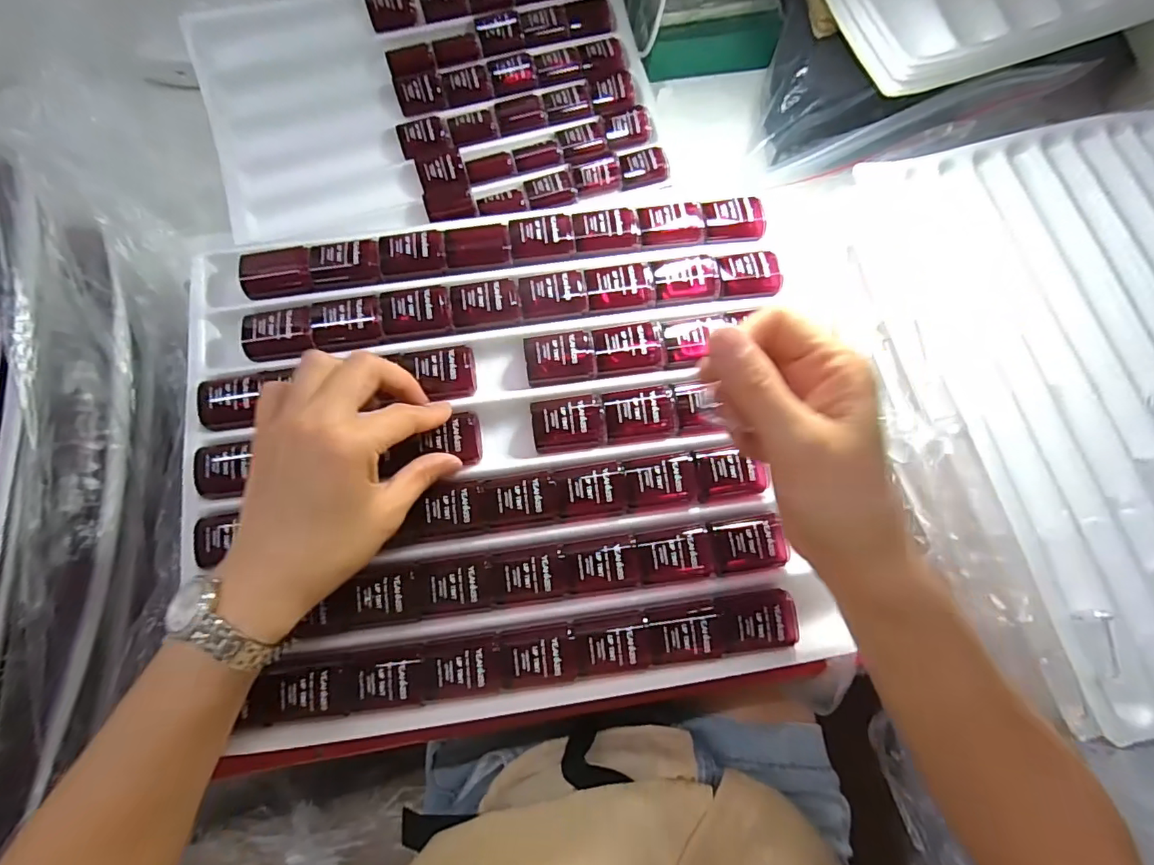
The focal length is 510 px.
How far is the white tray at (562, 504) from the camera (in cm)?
30.2
